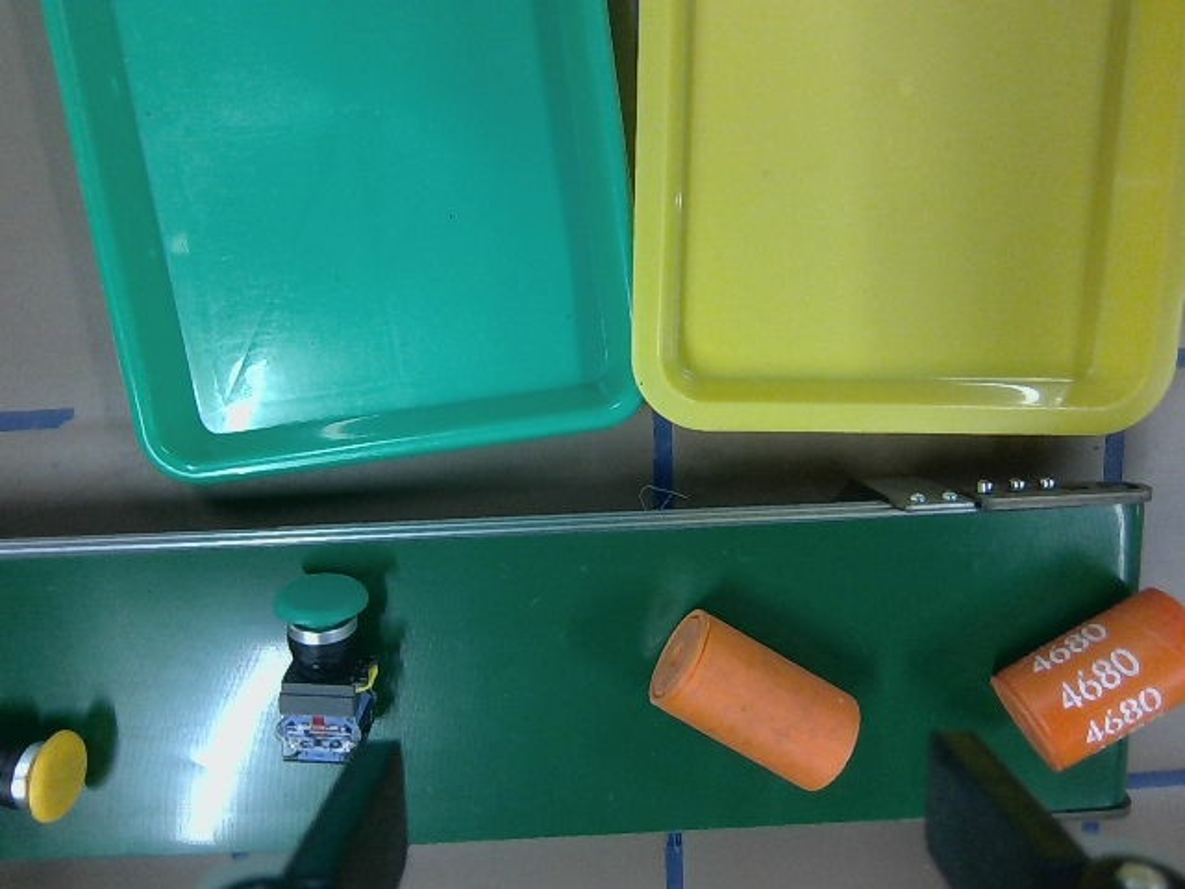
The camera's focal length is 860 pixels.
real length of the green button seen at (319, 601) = 3.8 centimeters
